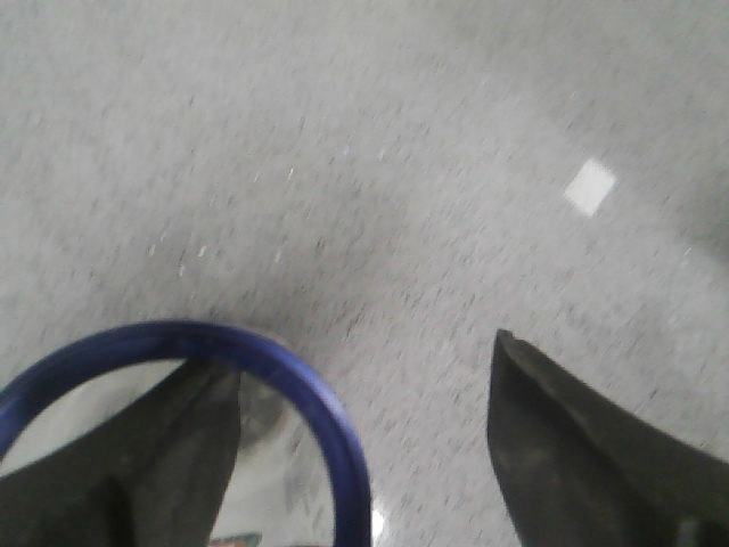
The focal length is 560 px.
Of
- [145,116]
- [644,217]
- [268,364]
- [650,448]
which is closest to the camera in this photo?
[650,448]

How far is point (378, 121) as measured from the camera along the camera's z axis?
39.3cm

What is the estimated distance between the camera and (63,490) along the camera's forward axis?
0.065 meters

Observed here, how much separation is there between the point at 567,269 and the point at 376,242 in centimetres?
13.7

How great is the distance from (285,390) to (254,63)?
32.0 cm

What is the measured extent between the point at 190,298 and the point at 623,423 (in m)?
0.280

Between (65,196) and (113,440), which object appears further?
(65,196)

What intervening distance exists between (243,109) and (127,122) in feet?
0.236

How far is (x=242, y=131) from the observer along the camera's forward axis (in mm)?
366

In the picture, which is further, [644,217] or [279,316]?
[644,217]

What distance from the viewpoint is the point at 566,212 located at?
0.404 m

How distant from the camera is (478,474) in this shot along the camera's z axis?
0.329 meters

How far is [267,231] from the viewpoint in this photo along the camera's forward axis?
0.347 meters

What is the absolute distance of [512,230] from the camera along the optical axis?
388 millimetres

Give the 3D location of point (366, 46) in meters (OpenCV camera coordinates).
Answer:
(0.001, -0.148, 0.411)

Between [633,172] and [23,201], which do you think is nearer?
[23,201]

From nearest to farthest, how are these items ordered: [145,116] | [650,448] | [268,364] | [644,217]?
[650,448], [268,364], [145,116], [644,217]

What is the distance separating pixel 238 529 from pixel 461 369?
154 mm

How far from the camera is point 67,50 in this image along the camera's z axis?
0.357 metres

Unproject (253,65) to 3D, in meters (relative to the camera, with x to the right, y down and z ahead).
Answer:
(-0.077, -0.125, 0.384)

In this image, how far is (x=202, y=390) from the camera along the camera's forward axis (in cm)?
9.5

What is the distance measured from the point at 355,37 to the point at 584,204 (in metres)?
0.208

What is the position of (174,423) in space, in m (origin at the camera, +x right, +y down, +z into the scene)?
(-0.029, 0.026, 0.085)
